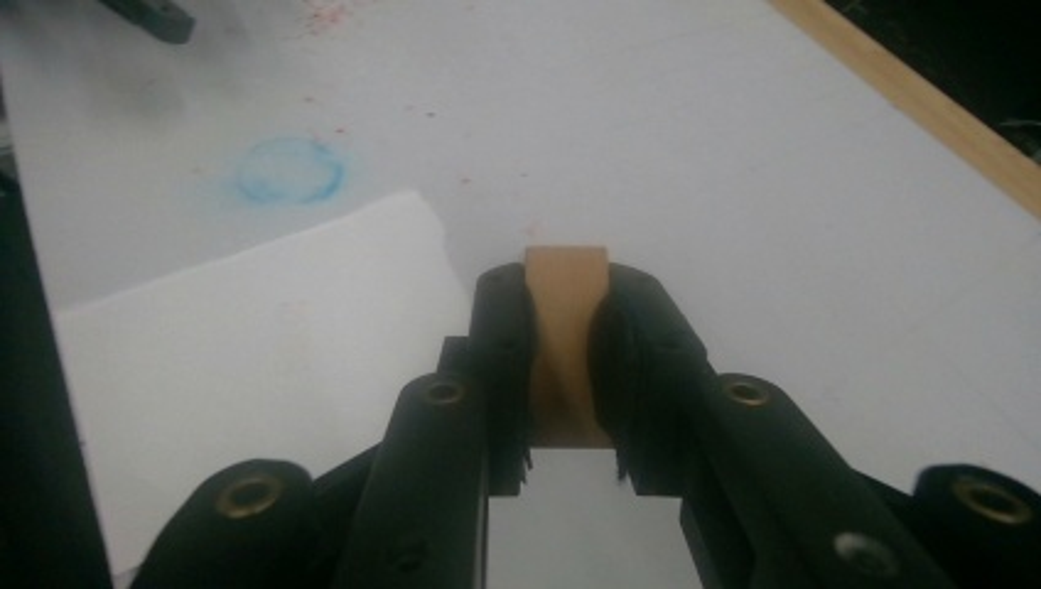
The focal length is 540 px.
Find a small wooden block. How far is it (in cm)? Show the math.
Pixel: (565, 271)
Opposite edges: (566, 248), (569, 444)
Span in pixels = √((569 − 566)² + (444 − 248)²) = 196 px
True span ≈ 3.5 cm
Distance = focal length × true span / span in pixels = 540 × 3.5 / 196 = 9.6 cm
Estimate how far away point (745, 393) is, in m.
0.072
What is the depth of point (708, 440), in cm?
6.7
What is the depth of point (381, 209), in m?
0.255
